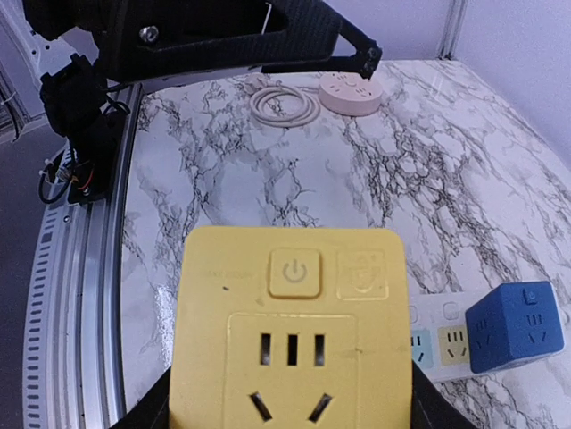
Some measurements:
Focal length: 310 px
> Can you tell how far the surface at x=171, y=310 is from the camera? Report lengths in centimetres. Tell me briefly.
27.5 cm.
> Next, the distance between the surface at x=211, y=86 and the surface at x=171, y=310. Report lengths in centimetres. Tell me briefly.
Close to 39.6 cm.
> Where along the depth axis is the surface at x=464, y=260, counting from the camera? Report lengths in centimetres. Tell me briefly.
29.2 cm, roughly.
> From the camera, how far is the surface at x=525, y=355? Report lengths in centimetres. Answer in a sentence.
It's about 15.0 cm away.
> depth of the surface at x=86, y=314
Report lengths in centimetres. Tell me briefly.
Roughly 27.0 cm from the viewpoint.
> Tell me the distance from the viewpoint to the surface at x=211, y=86. Report lengths in centimetres. Answer in a sentence.
Its depth is about 51.0 cm.
